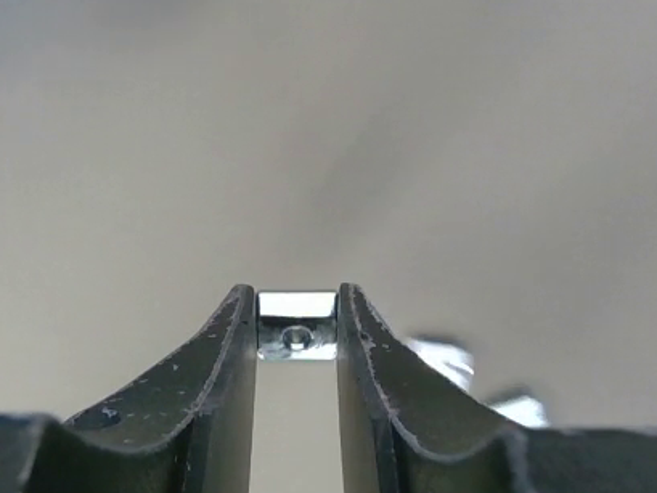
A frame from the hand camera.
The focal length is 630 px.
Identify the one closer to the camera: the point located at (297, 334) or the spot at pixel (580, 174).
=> The point located at (297, 334).
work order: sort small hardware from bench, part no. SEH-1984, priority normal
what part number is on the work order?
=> SEH-1984
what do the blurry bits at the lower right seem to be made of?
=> shiny metal
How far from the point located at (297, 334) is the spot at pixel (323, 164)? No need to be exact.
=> About 0.08 m.
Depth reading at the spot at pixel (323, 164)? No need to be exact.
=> About 0.21 m.
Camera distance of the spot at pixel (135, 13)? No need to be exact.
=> About 0.20 m.
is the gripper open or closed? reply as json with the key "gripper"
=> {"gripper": "closed"}
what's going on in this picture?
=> a dark, scuffed two-jaw gripper is holding a small shiny metal piece with a round hole or dimple in it over a plain greyish-beige surface, with a couple of blurry shiny pieces off to the lower right.
